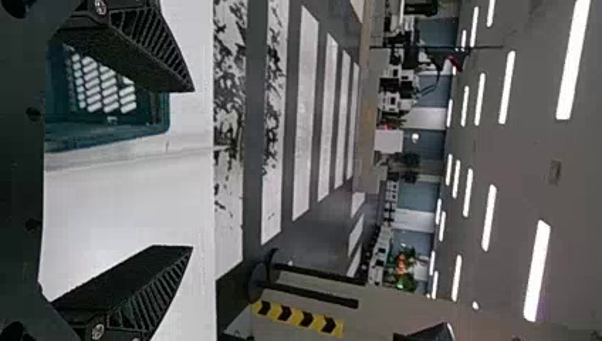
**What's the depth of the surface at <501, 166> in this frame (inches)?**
The depth is 210.3 inches.

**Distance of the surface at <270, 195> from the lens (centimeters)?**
279.5 centimeters or so.

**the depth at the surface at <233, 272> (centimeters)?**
The depth is 230.8 centimeters.

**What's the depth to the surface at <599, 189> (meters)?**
It's 2.600 meters away.

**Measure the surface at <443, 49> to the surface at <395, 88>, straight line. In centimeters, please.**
Around 308.1 centimeters.

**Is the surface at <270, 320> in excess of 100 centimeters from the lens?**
yes

